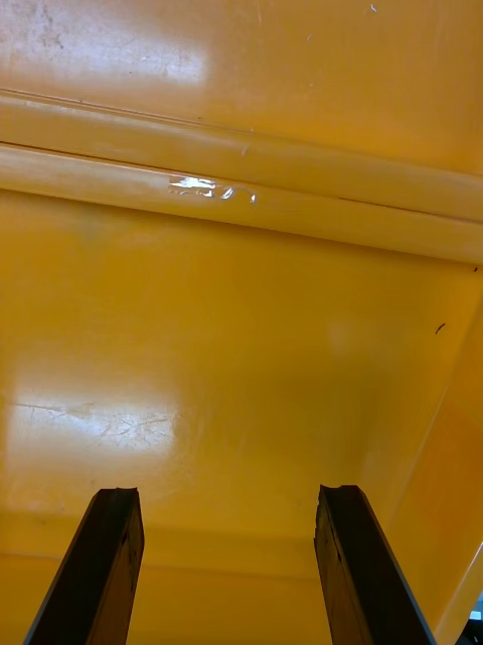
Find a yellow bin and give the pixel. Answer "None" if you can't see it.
(243, 302)
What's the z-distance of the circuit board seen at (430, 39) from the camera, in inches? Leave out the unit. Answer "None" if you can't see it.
None
